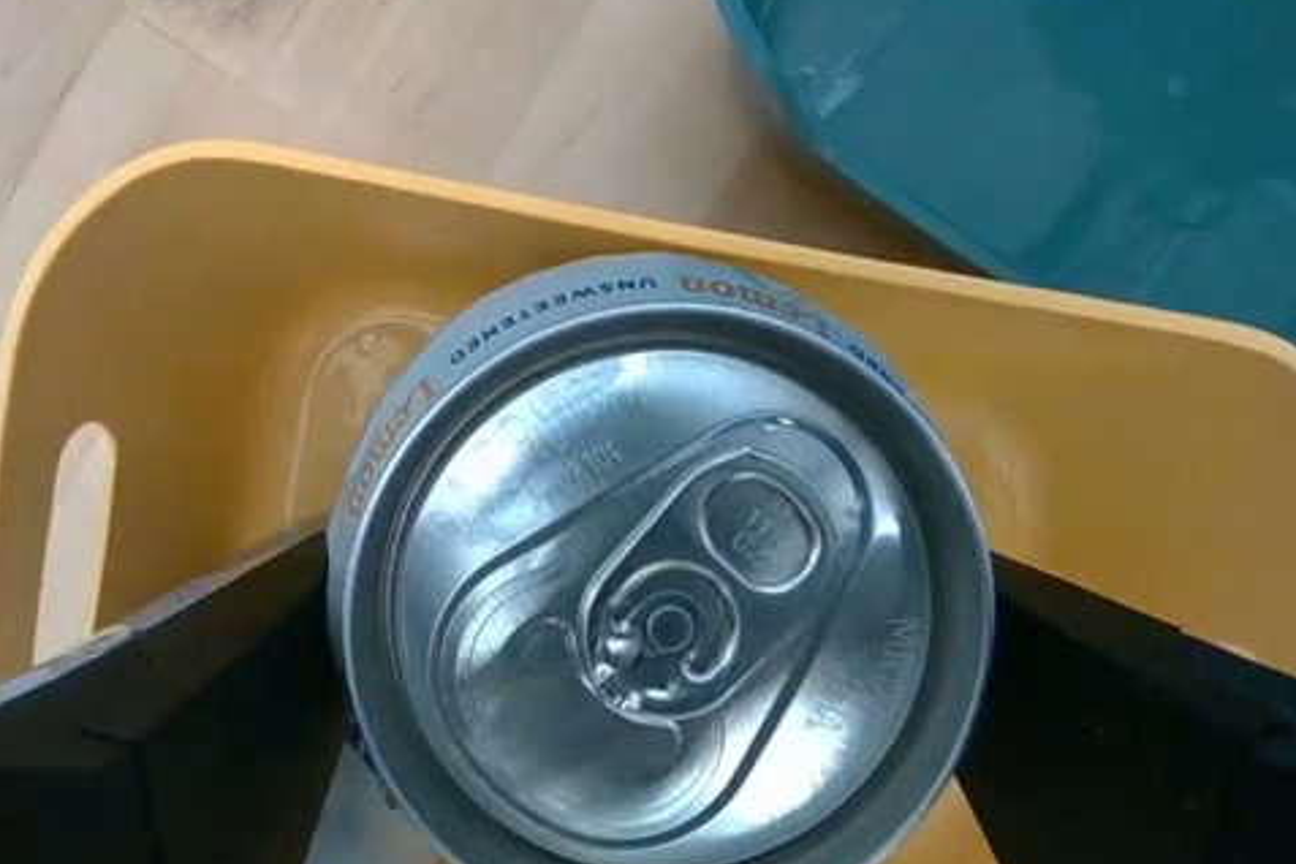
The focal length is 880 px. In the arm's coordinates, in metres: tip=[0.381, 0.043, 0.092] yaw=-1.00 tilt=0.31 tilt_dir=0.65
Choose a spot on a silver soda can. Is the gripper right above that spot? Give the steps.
Silver soda can: pixel (661, 645)
Spot straight below the gripper: (648, 569)
Gap right in the picture: about -0.001 m
Gap up in the picture: about 0.001 m
Picture right, in the arm's axes = (cos(yaw), sin(yaw)) = (cos(-1.00), sin(-1.00)) = (0.540, -0.841)
Picture up, in the arm's axes = (-sin(yaw), cos(yaw)) = (0.841, 0.540)
Move = gap right * picture right + gap up * picture up = -0.001 * (0.540, -0.841) + 0.001 * (0.841, 0.540) = (0.000, 0.001) m
New position = tip + move = (0.381, 0.043) + (0.000, 0.001) = (0.381, 0.044) m
Length of the move = sqrt(0.000^2 + 0.001^2) = 0.001 m
Lined up (within 0.02 m)? 0.001 < 0.02, so yes
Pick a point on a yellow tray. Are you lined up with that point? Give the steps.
Yellow tray: pixel (180, 273)
Spot straight below the gripper: (648, 569)
Gap right in the picture: about -0.078 m
Gap up in the picture: about 0.043 m
Picture right, in the arm's axes = (cos(yaw), sin(yaw)) = (cos(-1.00), sin(-1.00)) = (0.540, -0.841)
Picture up, in the arm's axes = (-sin(yaw), cos(yaw)) = (0.841, 0.540)
Move = gap right * picture right + gap up * picture up = -0.078 * (0.540, -0.841) + 0.043 * (0.841, 0.540) = (-0.006, 0.089) m
New position = tip + move = (0.381, 0.043) + (-0.006, 0.089) = (0.375, 0.132) m
Length of the move = sqrt((-0.006)^2 + 0.089^2) = 0.089 m
Lined up (within 0.02 m)? 0.089 >= 0.02, so no
